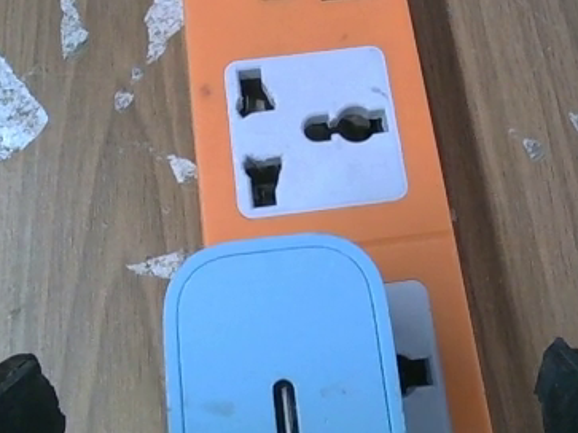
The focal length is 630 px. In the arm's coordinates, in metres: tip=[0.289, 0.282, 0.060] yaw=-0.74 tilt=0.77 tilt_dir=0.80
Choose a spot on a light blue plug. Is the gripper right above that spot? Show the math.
Light blue plug: at (285, 403)
Spot straight below the gripper: (298, 388)
Gap right in the picture ≈ -0.002 m
Gap up in the picture ≈ -0.002 m
Picture right, in the arm's axes = (cos(yaw), sin(yaw)) = (cos(-0.74), sin(-0.74)) = (0.738, -0.674)
Picture up, in the arm's axes = (-sin(yaw), cos(yaw)) = (0.674, 0.738)
Move = gap right × picture right + gap up × picture up = -0.002 × (0.738, -0.674) + (-0.002) × (0.674, 0.738) = (-0.003, 0.000) m
New position = tip + move = (0.289, 0.282) + (-0.003, 0.000) = (0.286, 0.282) m
Distance to move = √((-0.003)² + 0.000²) = 0.003 m
Lined up (within 0.02 m)? 0.003 < 0.02, so yes
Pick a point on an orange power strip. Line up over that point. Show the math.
Orange power strip: at (309, 93)
Spot straight below the gripper: (298, 388)
Gap right in the picture ≈ 0.003 m
Gap up in the picture ≈ 0.057 m
Picture right, in the arm's axes = (cos(yaw), sin(yaw)) = (cos(-0.74), sin(-0.74)) = (0.738, -0.674)
Picture up, in the arm's axes = (-sin(yaw), cos(yaw)) = (0.674, 0.738)
Move = gap right × picture right + gap up × picture up = 0.003 × (0.738, -0.674) + 0.057 × (0.674, 0.738) = (0.041, 0.040) m
New position = tip + move = (0.289, 0.282) + (0.041, 0.040) = (0.330, 0.322) m
Distance to move = √(0.041² + 0.040²) = 0.057 m
Lined up before the move (within 0.02 m)? 0.057 ≥ 0.02, so no
